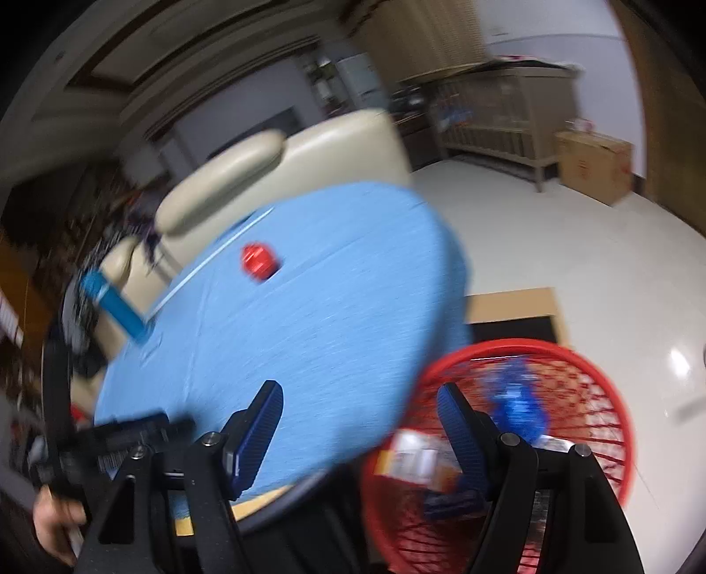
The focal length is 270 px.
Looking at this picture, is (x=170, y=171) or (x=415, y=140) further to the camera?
(x=170, y=171)

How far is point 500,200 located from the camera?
1477 millimetres

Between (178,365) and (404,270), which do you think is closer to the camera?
(404,270)

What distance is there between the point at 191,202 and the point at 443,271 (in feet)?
2.705

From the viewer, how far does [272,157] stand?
0.725 meters

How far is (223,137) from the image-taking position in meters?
3.485

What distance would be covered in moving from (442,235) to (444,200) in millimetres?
1639

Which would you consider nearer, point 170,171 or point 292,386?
point 292,386

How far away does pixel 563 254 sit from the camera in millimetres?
976

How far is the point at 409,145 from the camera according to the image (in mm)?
2217

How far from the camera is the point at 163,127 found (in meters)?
2.956

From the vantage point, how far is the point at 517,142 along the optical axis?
4.283 ft

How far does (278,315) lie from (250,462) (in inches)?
10.99

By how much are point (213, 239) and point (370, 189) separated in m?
0.599

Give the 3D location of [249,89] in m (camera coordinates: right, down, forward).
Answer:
(-1.791, -3.698, 3.141)

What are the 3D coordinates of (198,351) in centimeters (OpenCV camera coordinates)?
(-24.4, 6.3, 36.5)

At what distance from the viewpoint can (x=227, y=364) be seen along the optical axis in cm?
31.2
